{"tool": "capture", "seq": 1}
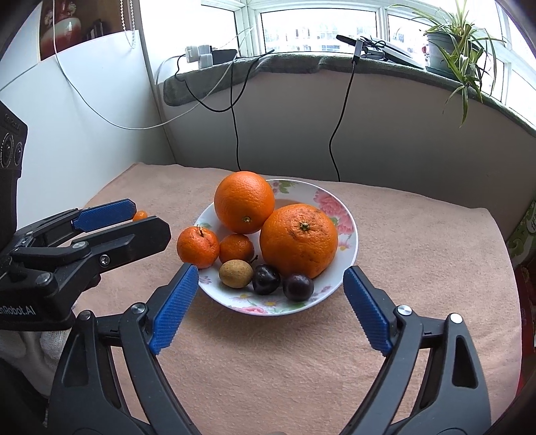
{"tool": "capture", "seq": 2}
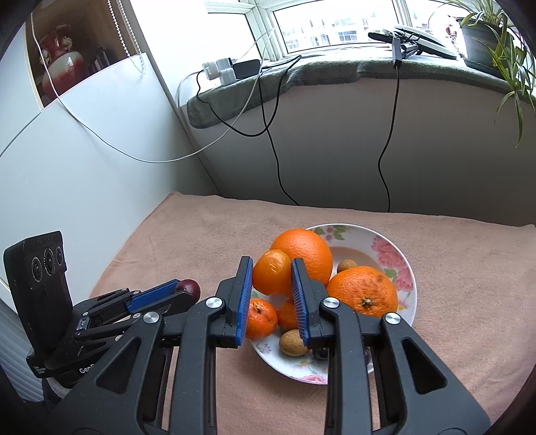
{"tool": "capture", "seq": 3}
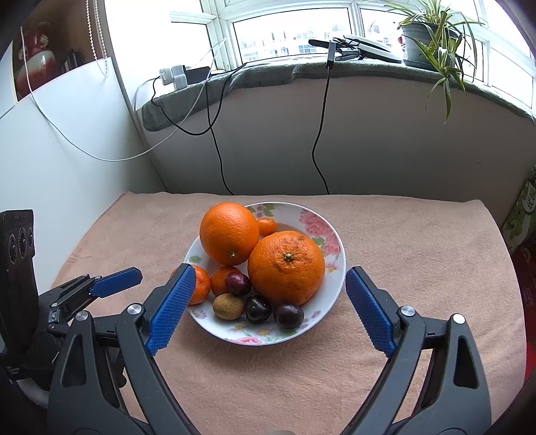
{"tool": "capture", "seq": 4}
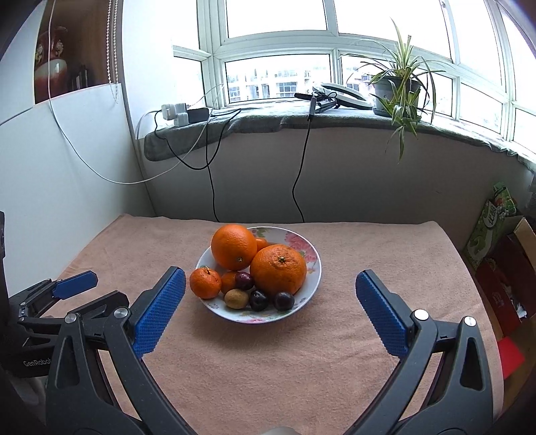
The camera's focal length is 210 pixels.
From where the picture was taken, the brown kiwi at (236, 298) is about 22.8 centimeters away.
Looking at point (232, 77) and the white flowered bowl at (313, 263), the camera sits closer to the white flowered bowl at (313, 263).
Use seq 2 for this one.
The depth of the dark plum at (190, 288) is 15.5 centimeters.
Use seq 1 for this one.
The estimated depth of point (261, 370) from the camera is 13.3 centimeters.
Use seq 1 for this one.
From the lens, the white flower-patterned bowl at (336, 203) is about 23.1 centimeters away.
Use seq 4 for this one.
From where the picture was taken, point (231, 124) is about 45.3 centimeters away.
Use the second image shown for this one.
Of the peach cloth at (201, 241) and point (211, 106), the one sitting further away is point (211, 106).
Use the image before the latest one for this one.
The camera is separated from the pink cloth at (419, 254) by 19.9 centimeters.
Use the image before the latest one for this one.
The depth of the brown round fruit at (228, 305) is 16.8 centimeters.
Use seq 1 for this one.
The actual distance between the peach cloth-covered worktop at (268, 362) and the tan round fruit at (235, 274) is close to 8.4 centimeters.
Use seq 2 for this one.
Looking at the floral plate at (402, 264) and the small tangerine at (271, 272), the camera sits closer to the small tangerine.
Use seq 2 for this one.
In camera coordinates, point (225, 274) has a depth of 27.9 centimeters.
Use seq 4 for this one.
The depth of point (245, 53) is 93.5 centimeters.
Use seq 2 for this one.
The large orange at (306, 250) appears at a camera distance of 17.4 centimeters.
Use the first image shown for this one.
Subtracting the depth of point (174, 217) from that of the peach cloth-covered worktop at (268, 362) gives -15.4 centimeters.
